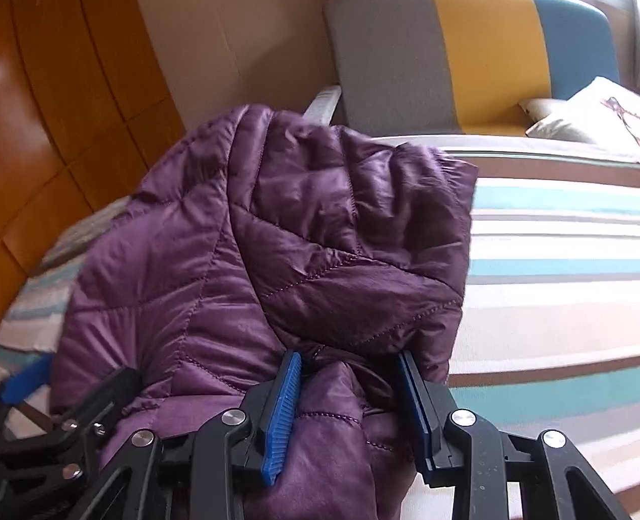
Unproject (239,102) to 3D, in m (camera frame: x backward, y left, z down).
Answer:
(-1.321, 0.397, -0.755)

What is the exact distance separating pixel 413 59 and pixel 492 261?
90.8cm

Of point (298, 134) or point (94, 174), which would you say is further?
point (94, 174)

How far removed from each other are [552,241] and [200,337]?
0.827ft

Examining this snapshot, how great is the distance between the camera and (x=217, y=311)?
143mm

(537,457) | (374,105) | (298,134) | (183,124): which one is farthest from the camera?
(183,124)

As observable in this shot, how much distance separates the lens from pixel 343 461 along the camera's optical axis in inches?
3.29

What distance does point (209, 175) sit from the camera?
193 millimetres

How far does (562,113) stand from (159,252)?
825 mm

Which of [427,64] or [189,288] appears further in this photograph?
[427,64]

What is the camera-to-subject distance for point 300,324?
133mm

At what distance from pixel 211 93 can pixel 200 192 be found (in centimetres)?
143.2

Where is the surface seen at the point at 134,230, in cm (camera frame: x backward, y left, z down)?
(-18.2, 12.5, -2.1)

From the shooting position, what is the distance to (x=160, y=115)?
1.258 metres

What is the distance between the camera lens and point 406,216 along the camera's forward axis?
0.143 metres

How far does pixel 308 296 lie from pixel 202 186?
110 millimetres

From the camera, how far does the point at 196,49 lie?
3.744 feet

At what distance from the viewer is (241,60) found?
117.5 cm

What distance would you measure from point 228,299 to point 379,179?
3.90 inches

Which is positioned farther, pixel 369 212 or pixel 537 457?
pixel 369 212

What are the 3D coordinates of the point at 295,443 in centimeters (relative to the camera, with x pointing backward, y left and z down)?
(-9.1, 1.0, 6.0)

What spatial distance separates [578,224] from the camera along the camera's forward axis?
0.655 ft

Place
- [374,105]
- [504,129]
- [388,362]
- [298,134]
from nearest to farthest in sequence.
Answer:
[388,362]
[298,134]
[504,129]
[374,105]
